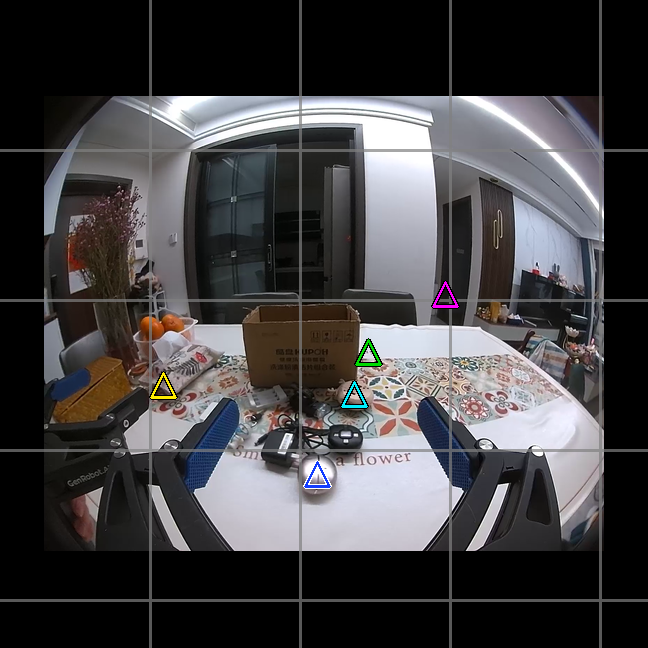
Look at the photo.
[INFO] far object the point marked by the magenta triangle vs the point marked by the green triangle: the point marked by the magenta triangle
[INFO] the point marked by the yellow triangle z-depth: 36.6cm
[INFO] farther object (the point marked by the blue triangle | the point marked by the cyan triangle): the point marked by the cyan triangle
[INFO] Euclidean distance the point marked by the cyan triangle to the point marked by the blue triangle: 17.9cm
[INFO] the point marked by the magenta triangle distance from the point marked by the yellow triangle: 398.6cm
